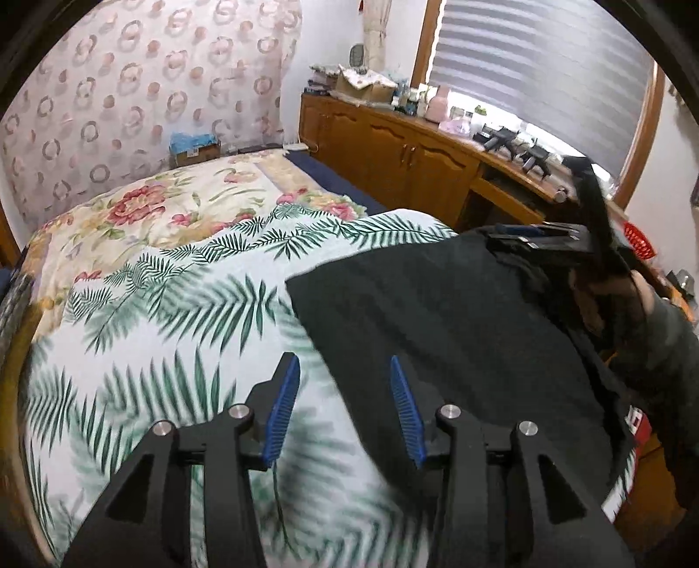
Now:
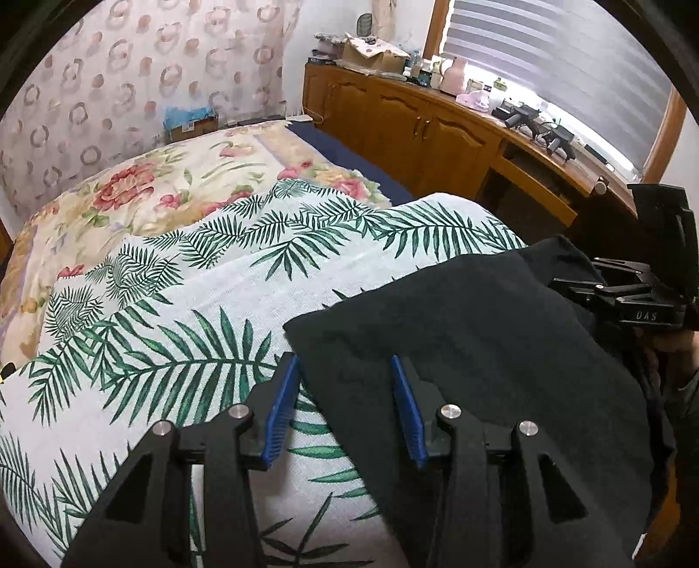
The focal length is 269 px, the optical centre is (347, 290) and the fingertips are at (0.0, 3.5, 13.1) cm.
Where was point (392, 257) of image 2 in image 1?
[356, 248]
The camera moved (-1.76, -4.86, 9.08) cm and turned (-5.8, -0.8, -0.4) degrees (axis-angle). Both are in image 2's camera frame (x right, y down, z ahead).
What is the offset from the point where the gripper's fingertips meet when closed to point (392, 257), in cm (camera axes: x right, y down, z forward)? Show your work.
In image 1: (356, 248)
Lens distortion: small
Corrected for the turn = (356, 248) rotated by (5.8, 0.8, 0.4) degrees = (360, 220)
Parallax in y = 220 - 257 = -37 px
Pixels from centre = 220 - 290 = -70 px
Depth = (focal length × move down - pixels from centre × move ahead) / parallax = (269 × (-4.86) - (-70) × 9.08) / (-37) = (-1307.34 - (-635.6)) / (-37) = -671.74 / (-37) = 18.2 cm
Right of the camera = (x - centre x) × depth / focal length = (392 - 347) × 18.2 / 269 = 3.0 cm
Down from the camera = (y - centre y) × depth / focal length = (257 - 290) × 18.2 / 269 = -2.2 cm
From the fingertips = (right, down, depth) - fingertips = (3.0, -2.2, 18.2) - (0.0, 3.5, 13.1) = (3.0, -5.7, 5.1) cm
Between the fingers? no
